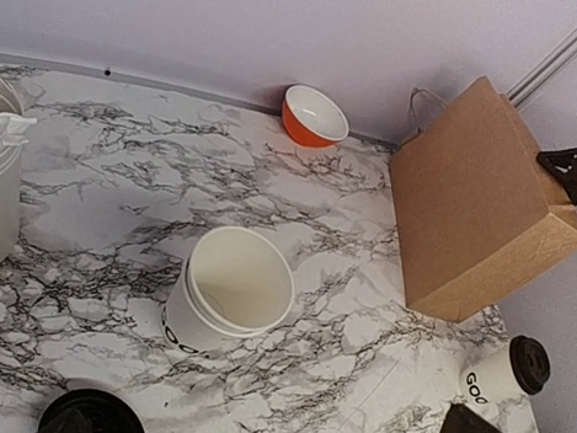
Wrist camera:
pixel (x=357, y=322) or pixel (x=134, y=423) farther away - Pixel (x=357, y=322)
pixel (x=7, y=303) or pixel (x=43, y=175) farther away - Pixel (x=43, y=175)
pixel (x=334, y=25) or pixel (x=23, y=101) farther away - Pixel (x=334, y=25)
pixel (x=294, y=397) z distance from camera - 0.417 m
